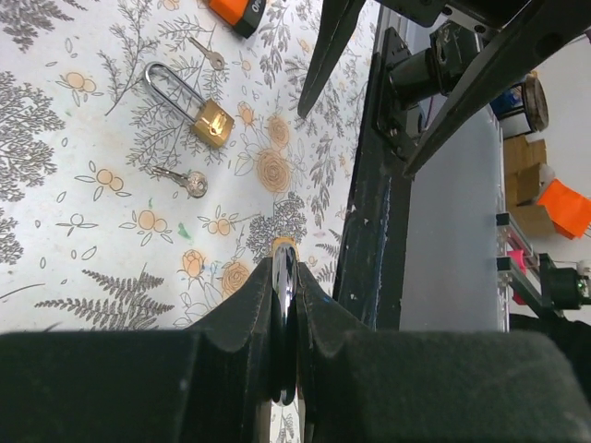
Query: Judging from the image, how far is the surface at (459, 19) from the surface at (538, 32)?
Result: About 6.4 cm apart.
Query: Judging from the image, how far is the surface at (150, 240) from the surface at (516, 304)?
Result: About 105.9 cm apart.
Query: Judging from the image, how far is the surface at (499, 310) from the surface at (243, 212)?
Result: About 66.1 cm apart.
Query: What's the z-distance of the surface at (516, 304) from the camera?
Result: About 98.7 cm from the camera.
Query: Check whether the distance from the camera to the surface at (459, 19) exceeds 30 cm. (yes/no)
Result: no
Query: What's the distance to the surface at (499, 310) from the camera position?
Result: The camera is 72.8 cm from the surface at (499, 310).
